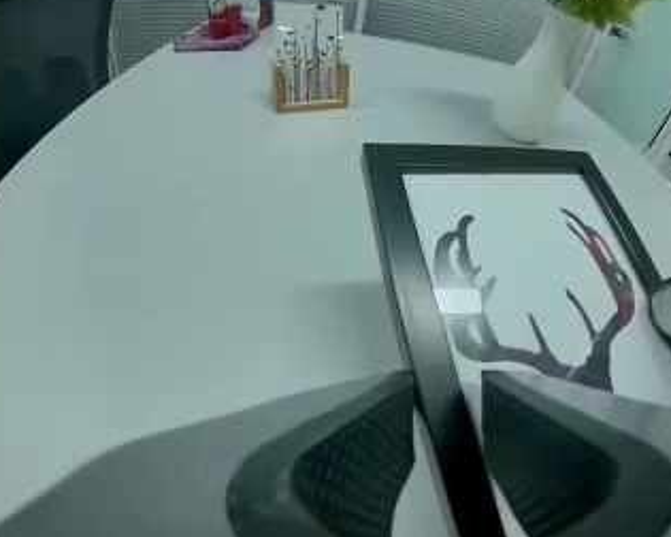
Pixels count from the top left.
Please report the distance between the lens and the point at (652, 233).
Approximately 27.5 cm.
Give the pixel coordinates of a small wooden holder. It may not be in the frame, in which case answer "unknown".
(314, 67)
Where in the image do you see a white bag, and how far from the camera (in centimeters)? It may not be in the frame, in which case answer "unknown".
unknown
